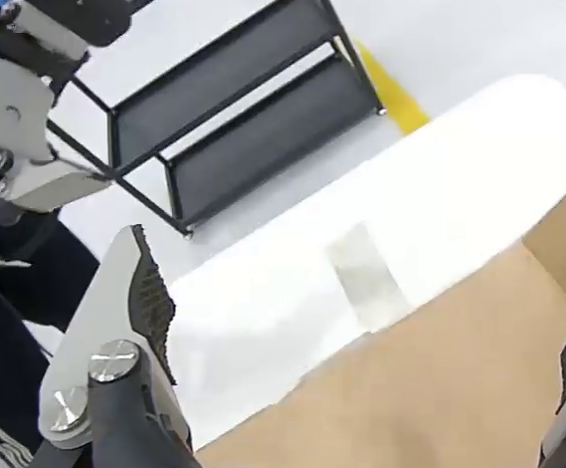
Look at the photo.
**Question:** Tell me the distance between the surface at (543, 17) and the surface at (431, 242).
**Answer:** ~137.4 cm

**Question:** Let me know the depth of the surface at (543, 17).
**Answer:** ~137.8 cm

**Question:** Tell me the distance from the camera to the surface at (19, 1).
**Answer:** ~27.5 cm

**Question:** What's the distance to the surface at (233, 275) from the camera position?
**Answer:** ~54.1 cm

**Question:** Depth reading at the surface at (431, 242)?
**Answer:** ~43.6 cm

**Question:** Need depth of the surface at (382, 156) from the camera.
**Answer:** ~52.0 cm

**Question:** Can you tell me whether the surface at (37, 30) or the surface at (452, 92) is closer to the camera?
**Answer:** The surface at (37, 30)

